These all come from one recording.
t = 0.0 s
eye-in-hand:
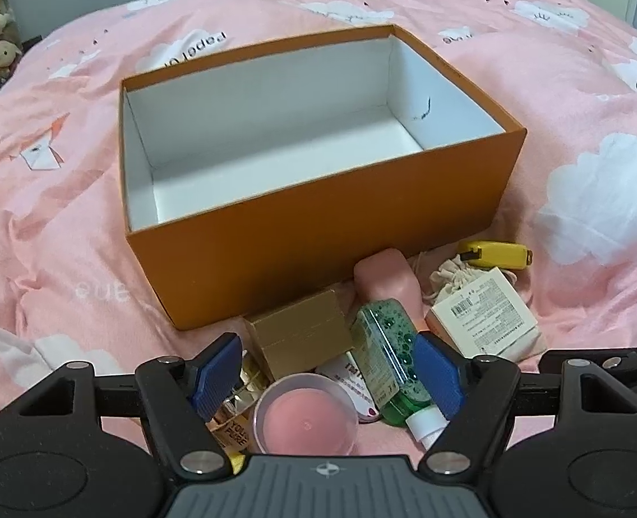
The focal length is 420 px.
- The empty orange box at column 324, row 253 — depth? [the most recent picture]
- approximately 30.4 cm
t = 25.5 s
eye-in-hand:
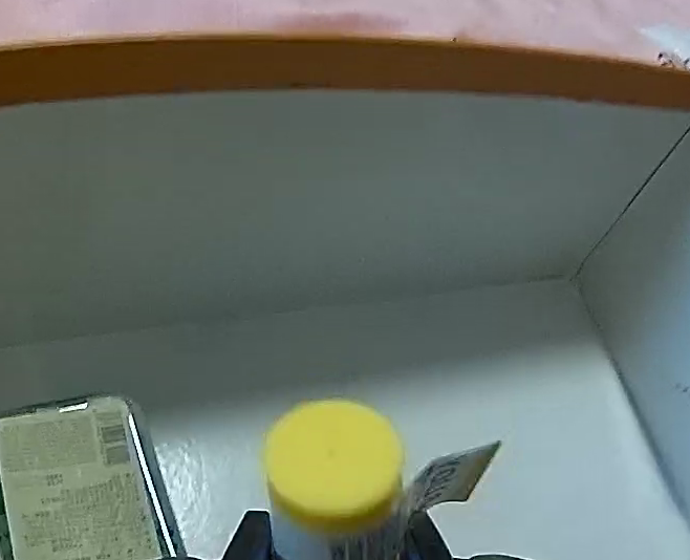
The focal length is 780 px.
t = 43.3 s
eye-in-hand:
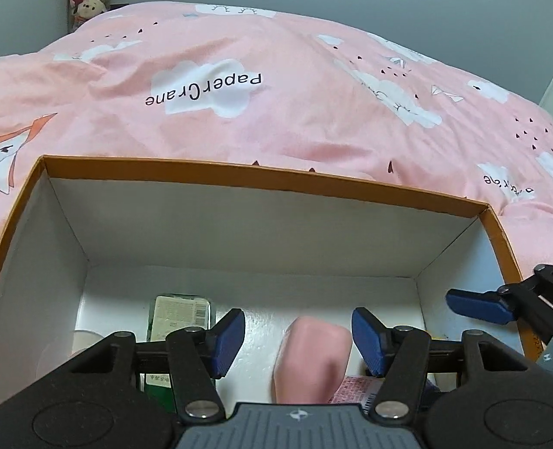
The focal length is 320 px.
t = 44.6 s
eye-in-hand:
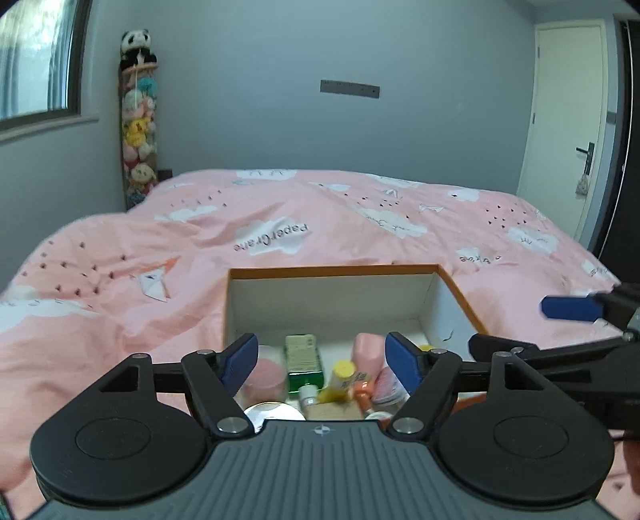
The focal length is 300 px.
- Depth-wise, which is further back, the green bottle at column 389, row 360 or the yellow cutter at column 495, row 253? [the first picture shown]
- the yellow cutter
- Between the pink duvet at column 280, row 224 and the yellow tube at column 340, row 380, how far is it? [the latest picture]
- approximately 45.7 cm
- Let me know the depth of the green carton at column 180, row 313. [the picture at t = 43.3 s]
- approximately 19.9 cm
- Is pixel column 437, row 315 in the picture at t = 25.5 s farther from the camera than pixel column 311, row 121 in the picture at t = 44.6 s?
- nope
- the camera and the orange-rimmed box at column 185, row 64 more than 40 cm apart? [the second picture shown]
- nope
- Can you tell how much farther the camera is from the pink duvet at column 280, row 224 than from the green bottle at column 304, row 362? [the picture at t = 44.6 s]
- approximately 32.0 cm
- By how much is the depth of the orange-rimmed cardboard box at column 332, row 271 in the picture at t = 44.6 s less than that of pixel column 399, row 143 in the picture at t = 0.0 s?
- 6.2 cm
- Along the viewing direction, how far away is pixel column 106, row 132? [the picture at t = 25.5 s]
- approximately 17.3 cm
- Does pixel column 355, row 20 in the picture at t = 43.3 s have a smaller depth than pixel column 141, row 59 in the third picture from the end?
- nope
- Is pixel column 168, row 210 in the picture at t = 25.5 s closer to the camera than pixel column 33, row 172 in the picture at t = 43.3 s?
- nope
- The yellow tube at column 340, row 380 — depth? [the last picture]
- approximately 29.7 cm
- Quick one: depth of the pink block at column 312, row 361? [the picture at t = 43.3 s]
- approximately 18.6 cm
